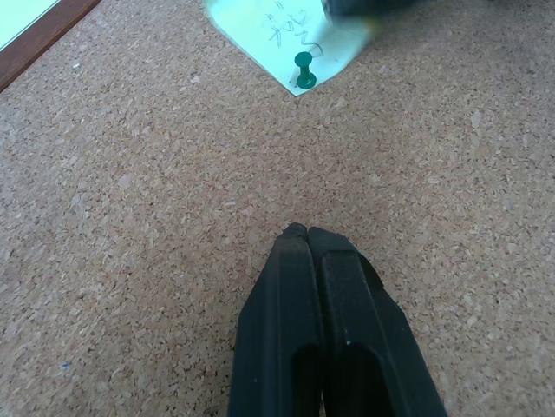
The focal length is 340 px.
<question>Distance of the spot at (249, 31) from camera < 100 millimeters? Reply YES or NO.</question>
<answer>NO.</answer>
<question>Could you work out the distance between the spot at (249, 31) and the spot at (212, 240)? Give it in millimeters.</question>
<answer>103 millimeters.</answer>
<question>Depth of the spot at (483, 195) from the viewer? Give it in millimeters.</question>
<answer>111 millimeters.</answer>
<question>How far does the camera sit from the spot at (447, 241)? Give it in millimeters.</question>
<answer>104 millimeters.</answer>
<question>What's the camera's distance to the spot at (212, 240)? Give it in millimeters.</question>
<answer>110 millimeters.</answer>
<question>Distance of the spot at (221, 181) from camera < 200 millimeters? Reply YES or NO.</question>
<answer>YES.</answer>
